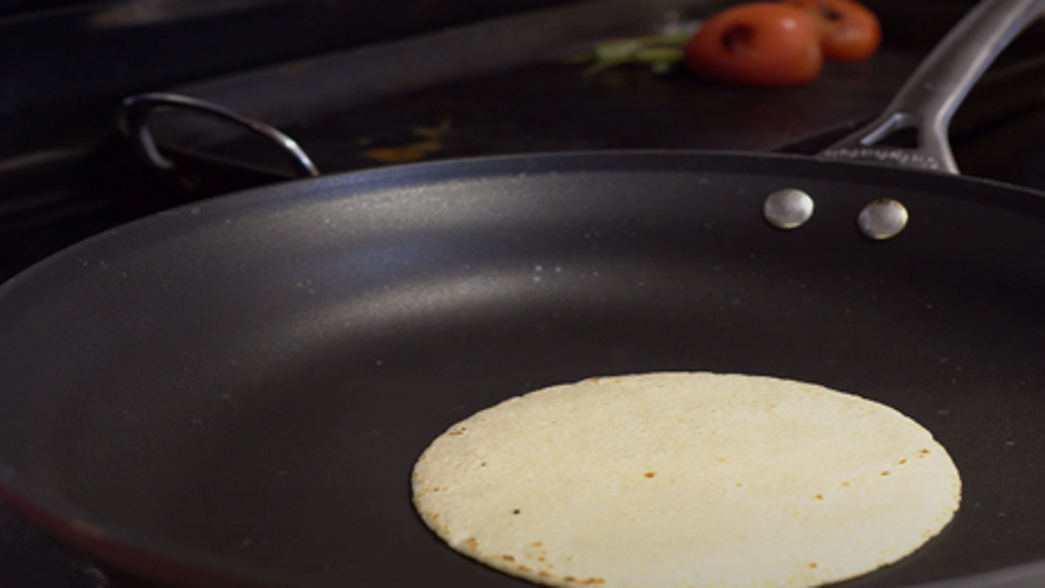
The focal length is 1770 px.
Give the true size of the red tomato slice at column 757, row 46 along its longest axis.
[a] 0.2 inches
[b] 2.2 inches
[c] 1.0 inches
[d] 0.5 inches
Answer: [b] 2.2 inches
Now determine: the toasted tortilla at column 688, row 487 or the red tomato slice at column 757, row 46, which is farther from the camera?
[a] the toasted tortilla
[b] the red tomato slice
Answer: [b] the red tomato slice
